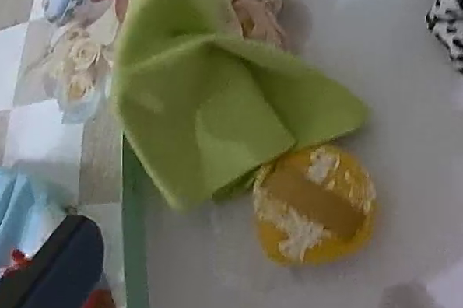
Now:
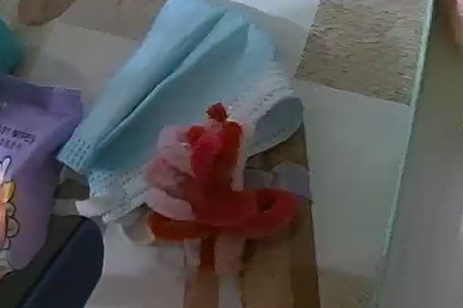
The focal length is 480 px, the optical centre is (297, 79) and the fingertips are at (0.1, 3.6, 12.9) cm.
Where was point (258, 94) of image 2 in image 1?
[42, 232]
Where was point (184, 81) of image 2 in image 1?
[5, 236]
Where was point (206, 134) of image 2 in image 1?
[9, 273]
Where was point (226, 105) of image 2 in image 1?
[23, 247]
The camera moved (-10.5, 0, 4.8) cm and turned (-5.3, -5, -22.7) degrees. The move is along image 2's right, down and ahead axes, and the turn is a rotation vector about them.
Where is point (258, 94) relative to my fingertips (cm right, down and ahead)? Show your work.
Match in image 1: (42, 232)
Lens distortion: too large to triangulate
Estimated depth ≈ 16.2 cm
Right of the camera = (x - centre x) * depth / focal length = (258 - 297) * 16.2 / 480 = -1.3 cm
Down from the camera = (y - centre y) * depth / focal length = (94 - 79) * 16.2 / 480 = 0.5 cm
From the fingertips = (right, down, depth) - fingertips = (-1.3, 0.5, 16.2) - (0.1, 3.6, 12.9) = (-1.4, -3.1, 3.3) cm
Would the fingertips close on that exact spot? no
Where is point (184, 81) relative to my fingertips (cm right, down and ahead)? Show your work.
Match in image 1: (5, 236)
Lens distortion: too large to triangulate
Estimated depth ≈ 16.9 cm
Right of the camera = (x - centre x) * depth / focal length = (184 - 297) * 16.9 / 480 = -4.0 cm
Down from the camera = (y - centre y) * depth / focal length = (81 - 79) * 16.9 / 480 = 0.1 cm
From the fingertips = (right, down, depth) - fingertips = (-4.0, 0.1, 16.9) - (0.1, 3.6, 12.9) = (-4.1, -3.5, 4.0) cm
Would the fingertips close on that exact spot? no
